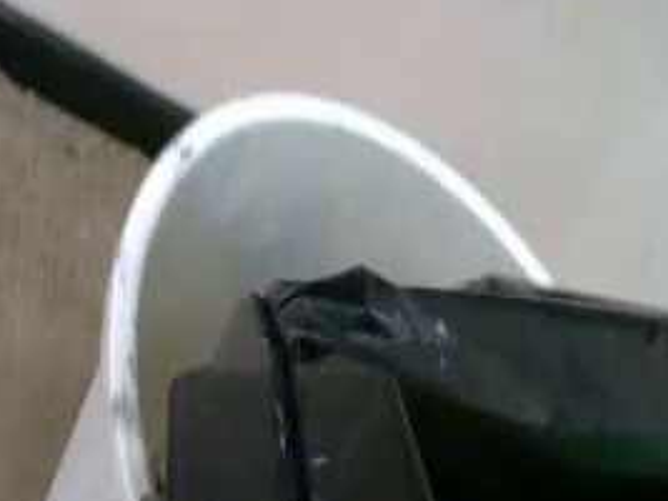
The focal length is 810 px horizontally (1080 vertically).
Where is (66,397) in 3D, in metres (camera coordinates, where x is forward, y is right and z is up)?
(0.540, -0.185, -0.076)

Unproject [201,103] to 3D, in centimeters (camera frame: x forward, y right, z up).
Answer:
(65.9, -10.8, 8.8)

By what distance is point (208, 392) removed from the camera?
117 millimetres

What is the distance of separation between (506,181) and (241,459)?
0.627 metres

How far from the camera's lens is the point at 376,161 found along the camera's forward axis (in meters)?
0.403

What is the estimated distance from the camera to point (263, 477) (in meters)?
0.103

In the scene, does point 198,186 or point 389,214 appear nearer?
point 198,186

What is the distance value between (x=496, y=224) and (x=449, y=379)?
28.6 cm

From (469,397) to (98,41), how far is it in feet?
1.789

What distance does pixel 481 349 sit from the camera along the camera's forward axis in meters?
0.144

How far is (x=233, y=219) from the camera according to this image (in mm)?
384

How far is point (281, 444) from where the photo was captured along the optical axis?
0.356ft

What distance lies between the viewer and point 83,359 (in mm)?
561

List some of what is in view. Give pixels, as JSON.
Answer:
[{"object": "bag", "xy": [649, 439]}]

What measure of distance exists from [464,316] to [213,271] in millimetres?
254

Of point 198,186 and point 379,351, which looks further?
point 198,186

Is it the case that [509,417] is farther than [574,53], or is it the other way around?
[574,53]

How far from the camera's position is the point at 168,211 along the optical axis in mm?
318
